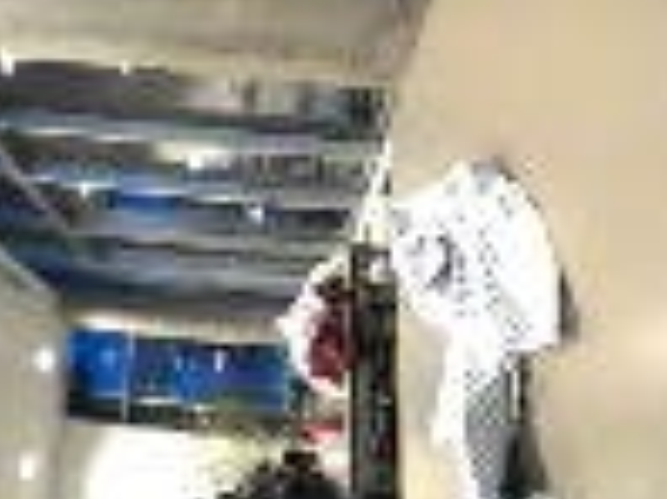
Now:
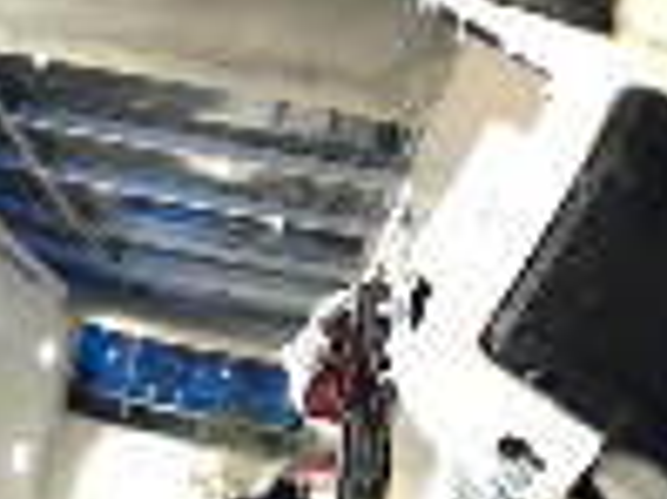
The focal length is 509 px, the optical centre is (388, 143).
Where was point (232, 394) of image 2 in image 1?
[231, 381]
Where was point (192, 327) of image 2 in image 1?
[185, 319]
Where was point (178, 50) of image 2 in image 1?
[145, 39]
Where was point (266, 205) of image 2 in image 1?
[246, 188]
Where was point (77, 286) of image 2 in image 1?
[68, 290]
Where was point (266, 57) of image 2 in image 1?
[232, 37]
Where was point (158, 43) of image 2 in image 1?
[124, 34]
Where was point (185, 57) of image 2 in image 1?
[152, 45]
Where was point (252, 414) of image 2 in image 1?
[253, 398]
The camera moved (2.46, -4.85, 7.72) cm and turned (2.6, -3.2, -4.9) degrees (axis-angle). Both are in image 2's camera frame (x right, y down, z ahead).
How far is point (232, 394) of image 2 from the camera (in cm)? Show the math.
Same point in image 1: (231, 381)
Lens distortion: too large to triangulate
Depth by eye ≈ 605.9 cm
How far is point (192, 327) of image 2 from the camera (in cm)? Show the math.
Same point in image 1: (185, 319)
Lens distortion: too large to triangulate
Depth by eye ≈ 577.8 cm
